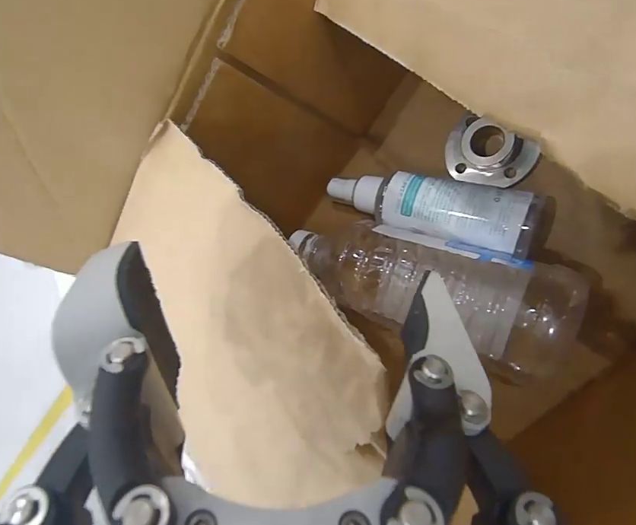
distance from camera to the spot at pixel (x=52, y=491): 6cm
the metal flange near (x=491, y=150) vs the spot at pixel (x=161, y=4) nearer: the spot at pixel (x=161, y=4)
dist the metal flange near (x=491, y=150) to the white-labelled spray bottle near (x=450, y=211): 6cm
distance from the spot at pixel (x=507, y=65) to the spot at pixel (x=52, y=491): 18cm
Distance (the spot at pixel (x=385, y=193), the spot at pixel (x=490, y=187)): 6cm
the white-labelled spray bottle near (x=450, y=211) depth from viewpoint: 23cm
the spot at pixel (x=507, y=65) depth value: 13cm
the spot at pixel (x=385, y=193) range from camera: 25cm
